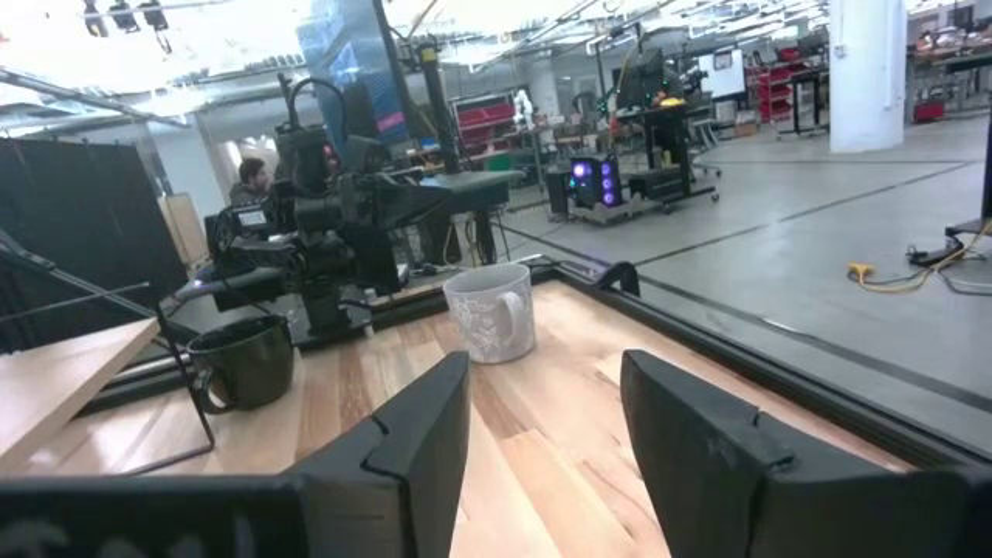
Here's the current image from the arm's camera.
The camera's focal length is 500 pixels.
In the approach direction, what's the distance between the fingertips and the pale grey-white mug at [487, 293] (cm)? ~40.7 cm
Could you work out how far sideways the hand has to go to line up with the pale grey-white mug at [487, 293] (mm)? left 22 mm
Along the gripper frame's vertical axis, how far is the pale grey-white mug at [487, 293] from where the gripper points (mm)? down 147 mm
